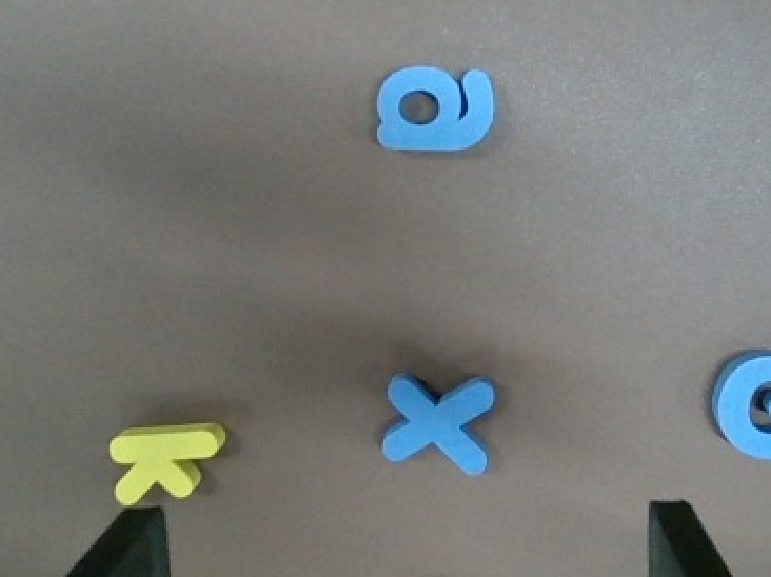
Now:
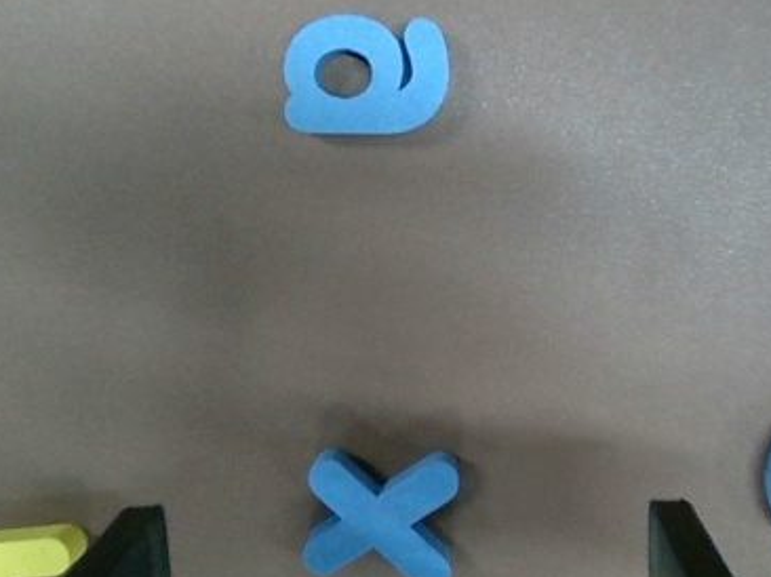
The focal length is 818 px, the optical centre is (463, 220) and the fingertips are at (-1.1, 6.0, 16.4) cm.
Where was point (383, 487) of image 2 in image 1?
[440, 400]
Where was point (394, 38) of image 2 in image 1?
[456, 83]
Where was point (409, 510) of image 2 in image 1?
[458, 416]
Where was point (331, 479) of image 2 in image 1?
[403, 393]
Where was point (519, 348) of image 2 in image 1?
[538, 304]
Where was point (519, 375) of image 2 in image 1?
[538, 323]
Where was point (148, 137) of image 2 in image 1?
[274, 149]
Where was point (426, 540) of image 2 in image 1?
[470, 437]
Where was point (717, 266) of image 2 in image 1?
[681, 248]
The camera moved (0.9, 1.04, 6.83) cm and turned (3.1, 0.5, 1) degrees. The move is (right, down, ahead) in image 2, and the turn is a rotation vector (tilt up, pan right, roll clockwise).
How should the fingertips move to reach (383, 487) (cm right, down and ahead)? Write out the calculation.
In image 1: (440, 400)
Lens distortion: small
Without the rotation = (440, 400) rotated by (-3.1, -0.5, -1) degrees = (436, 448)
Disparity in x = 436 - 383 = 53 px
Pixels from centre = 436 - 463 = -27 px
Depth = (focal length * move right - pixels from centre * move ahead) / disparity = (818 * 0.9 - (-27) * 6.83) / 53 = (736.2 - (-184.41)) / 53 = 920.61 / 53 = 17.4 cm
Right of the camera = (x - centre x) * depth / focal length = (383 - 463) * 17.4 / 818 = -1.7 cm
Down from the camera = (y - centre y) * depth / focal length = (487 - 220) * 17.4 / 818 = 5.7 cm
From the fingertips = (right, down, depth) - fingertips = (-1.7, 5.7, 17.4) - (-1.1, 6.0, 16.4) = (-0.6, -0.3, 1.0) cm
Between the fingers? maybe
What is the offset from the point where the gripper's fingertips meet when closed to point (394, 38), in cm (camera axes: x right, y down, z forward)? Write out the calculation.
In image 1: (456, 83)
Lens distortion: small
Without the rotation = (456, 83) rotated by (-3.1, -0.5, -1) degrees = (447, 128)
Disparity in y = 128 - 38 = 90 px
Pixels from centre = 128 - 220 = -92 px
Depth = (focal length * move down - pixels from centre * move ahead) / disparity = (818 * 1.04 - (-92) * 6.83) / 90 = (850.72 - (-628.36)) / 90 = 1479.08 / 90 = 16.4 cm
Right of the camera = (x - centre x) * depth / focal length = (394 - 463) * 16.4 / 818 = -1.4 cm
Down from the camera = (y - centre y) * depth / focal length = (38 - 220) * 16.4 / 818 = -3.6 cm
From the fingertips = (right, down, depth) - fingertips = (-1.4, -3.6, 16.4) - (-1.1, 6.0, 16.4) = (-0.3, -9.6, 0.0) cm
Between the fingers? no
